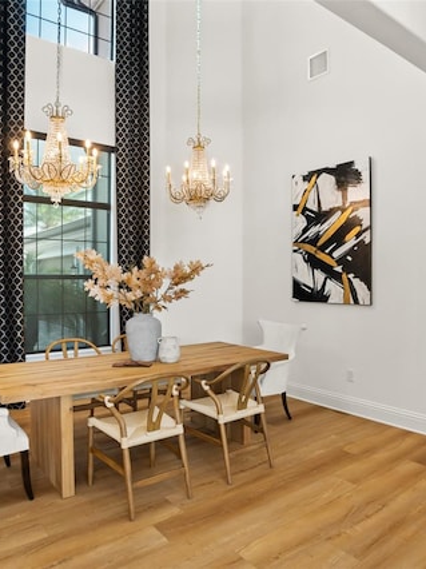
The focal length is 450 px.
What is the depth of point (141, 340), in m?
3.33
